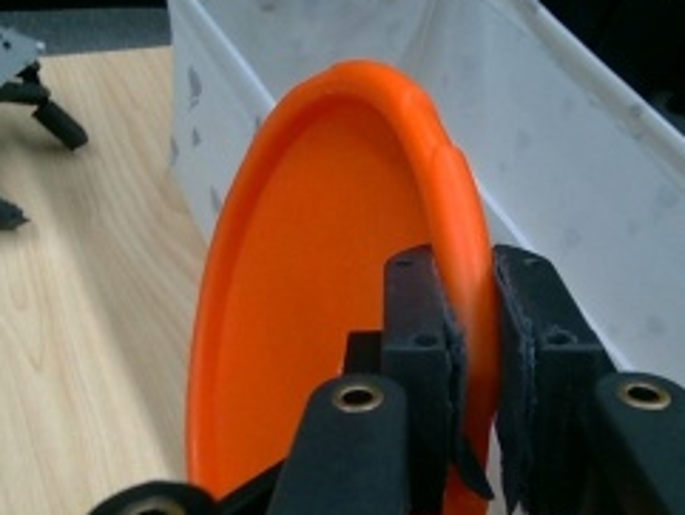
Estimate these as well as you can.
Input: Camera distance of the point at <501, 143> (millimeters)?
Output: 563 millimeters
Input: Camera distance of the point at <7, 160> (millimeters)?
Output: 521 millimeters
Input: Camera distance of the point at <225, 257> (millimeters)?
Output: 245 millimeters
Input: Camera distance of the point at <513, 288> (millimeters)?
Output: 89 millimeters
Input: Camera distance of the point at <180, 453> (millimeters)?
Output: 401 millimeters
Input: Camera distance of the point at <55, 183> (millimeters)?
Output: 516 millimeters
